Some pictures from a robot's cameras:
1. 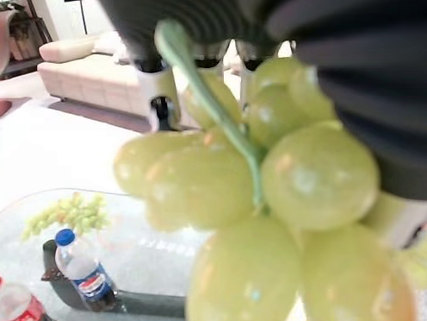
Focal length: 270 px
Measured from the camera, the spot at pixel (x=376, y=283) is 6.0 cm away.
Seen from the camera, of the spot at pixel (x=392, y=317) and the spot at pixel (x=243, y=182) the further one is the spot at pixel (x=243, y=182).
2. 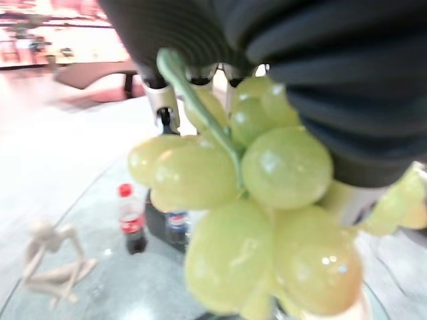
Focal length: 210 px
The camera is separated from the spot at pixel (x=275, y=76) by 6.3 cm.
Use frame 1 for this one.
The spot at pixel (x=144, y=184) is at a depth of 8.6 cm.
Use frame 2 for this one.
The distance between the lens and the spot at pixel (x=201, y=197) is 7.7 cm.
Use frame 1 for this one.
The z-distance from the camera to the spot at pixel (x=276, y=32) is 6.5 cm.
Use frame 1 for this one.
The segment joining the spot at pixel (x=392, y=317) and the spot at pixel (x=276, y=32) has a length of 7.1 cm.
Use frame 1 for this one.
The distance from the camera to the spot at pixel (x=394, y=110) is 5.3 cm.
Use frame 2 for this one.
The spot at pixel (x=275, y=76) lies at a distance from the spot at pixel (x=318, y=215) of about 4.9 cm.
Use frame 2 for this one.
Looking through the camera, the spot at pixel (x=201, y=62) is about 8.6 cm away.
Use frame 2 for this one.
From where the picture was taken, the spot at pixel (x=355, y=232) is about 7.8 cm away.
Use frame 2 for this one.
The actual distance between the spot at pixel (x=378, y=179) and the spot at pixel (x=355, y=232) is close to 2.7 cm.
